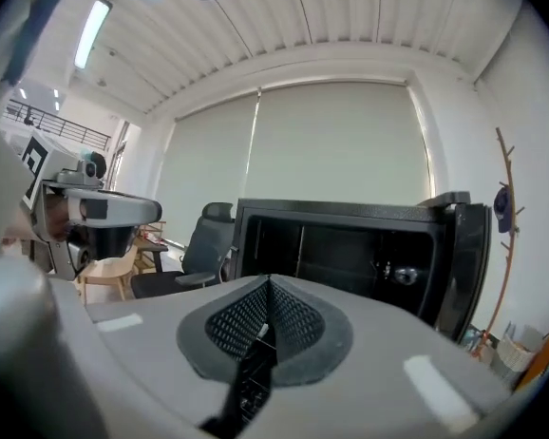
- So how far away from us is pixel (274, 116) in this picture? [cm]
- It's roughly 131.9 cm from the lens.
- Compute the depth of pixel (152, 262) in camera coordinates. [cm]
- It's 154.5 cm away.
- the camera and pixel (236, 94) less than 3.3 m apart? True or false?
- true
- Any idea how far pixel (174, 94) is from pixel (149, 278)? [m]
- Around 2.775 m.
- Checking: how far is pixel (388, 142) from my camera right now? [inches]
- 38.2 in, roughly.
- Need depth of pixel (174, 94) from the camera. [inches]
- 63.3 in from the camera.
